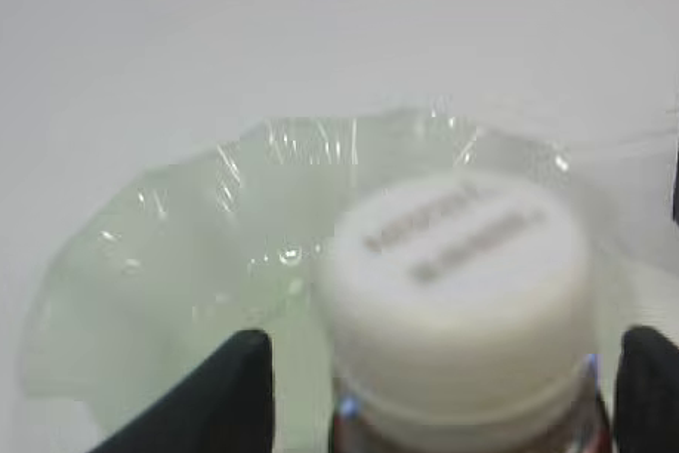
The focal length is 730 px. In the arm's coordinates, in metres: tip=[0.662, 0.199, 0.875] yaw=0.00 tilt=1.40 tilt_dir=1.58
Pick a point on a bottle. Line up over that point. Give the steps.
Bottle: pixel (469, 427)
Spot straight below the gripper: below the picture
Error right in the picture ≈ 0.003 m
Error up in the picture ≈ -0.036 m (measured parallel to the ground, though from here the point appears above the landing spot)
Picture right, in the arm's axes = (cos(yaw), sin(yaw)) = (cos(0.00), sin(0.00)) = (1.000, 0.000)
Picture up, in the arm's axes = (-sin(yaw), cos(yaw)) = (0.000, 1.000)
Move = error right * picture right + error up * picture up = 0.003 * (1.000, 0.000) + (-0.036) * (0.000, 1.000) = (0.003, -0.036) m
New position = tip + move = (0.662, 0.199) + (0.003, -0.036) = (0.665, 0.163) m
Distance to move = sqrt(0.003^2 + (-0.036)^2) = 0.036 m
Lined up before the move (within 0.02 m)? 0.036 >= 0.02, so no
